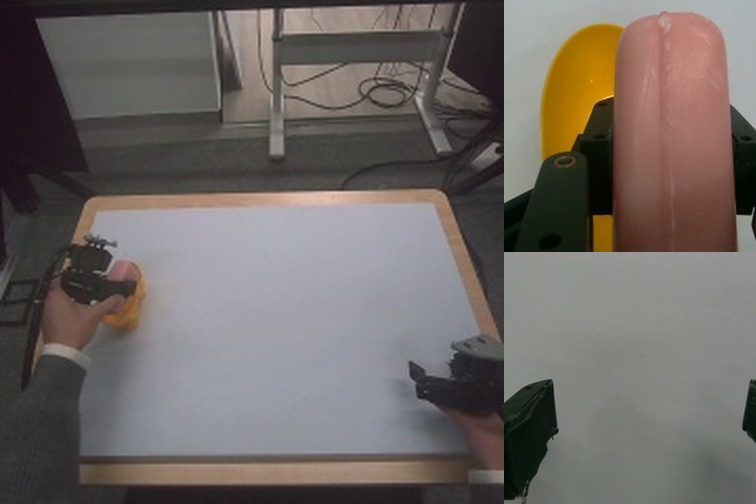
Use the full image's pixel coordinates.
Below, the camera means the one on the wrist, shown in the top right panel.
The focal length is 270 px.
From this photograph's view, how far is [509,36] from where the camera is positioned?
0.194 meters

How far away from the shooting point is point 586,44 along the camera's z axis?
0.443 ft

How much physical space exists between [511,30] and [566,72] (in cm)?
9.2

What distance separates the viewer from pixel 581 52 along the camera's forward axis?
5.34 inches

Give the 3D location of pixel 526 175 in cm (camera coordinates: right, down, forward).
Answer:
(-6.3, 3.1, 17.0)

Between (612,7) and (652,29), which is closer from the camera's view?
(652,29)

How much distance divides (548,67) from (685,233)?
161mm

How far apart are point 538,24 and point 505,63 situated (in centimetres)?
3.7

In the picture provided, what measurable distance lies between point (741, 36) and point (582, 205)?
0.598ft

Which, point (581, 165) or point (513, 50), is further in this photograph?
point (513, 50)

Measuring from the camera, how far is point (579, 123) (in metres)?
0.143

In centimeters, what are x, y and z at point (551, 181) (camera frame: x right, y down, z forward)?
(-1.9, 1.4, 6.7)

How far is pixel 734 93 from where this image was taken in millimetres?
181

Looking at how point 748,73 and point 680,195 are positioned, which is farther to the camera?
point 748,73

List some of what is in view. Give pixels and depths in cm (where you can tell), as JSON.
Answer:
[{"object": "shallow yellow plastic dish", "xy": [574, 83], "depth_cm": 13.7}, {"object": "smooth pink sausage-shaped cylinder", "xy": [670, 146]}]

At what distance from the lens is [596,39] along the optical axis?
5.33 inches

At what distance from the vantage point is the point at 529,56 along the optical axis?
0.190 metres

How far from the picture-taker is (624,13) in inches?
7.80
